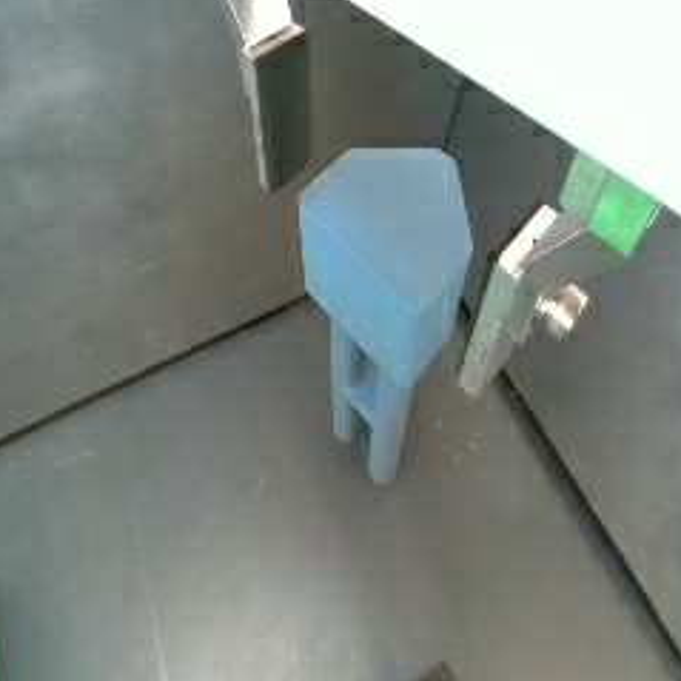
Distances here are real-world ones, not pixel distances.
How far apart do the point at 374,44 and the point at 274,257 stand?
0.453 ft

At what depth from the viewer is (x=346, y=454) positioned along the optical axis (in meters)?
0.290

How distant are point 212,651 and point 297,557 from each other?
0.193 ft

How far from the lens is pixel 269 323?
1.102 ft

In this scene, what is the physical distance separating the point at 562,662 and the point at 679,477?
98mm

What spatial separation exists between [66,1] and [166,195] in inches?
3.84

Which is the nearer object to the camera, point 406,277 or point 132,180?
point 406,277

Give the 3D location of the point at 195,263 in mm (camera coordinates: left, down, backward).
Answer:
(101, -40, -310)

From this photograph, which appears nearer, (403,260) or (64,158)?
(403,260)

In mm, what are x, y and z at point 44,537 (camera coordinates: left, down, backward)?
(180, 90, -268)

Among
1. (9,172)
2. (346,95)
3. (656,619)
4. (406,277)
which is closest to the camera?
(406,277)

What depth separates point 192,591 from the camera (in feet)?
0.835

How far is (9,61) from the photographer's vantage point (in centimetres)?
26.1

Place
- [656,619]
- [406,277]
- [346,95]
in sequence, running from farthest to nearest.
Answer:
[346,95] > [656,619] > [406,277]

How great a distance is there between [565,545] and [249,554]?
0.619 ft

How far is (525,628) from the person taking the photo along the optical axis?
9.63 inches

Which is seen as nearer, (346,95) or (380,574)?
(380,574)

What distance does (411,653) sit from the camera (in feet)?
0.787

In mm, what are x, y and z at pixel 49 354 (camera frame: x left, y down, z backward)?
(190, 7, -289)

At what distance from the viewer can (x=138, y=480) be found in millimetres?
283

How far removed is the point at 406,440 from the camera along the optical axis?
0.965 feet

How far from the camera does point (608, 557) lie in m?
0.260

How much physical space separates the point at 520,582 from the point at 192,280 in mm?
254
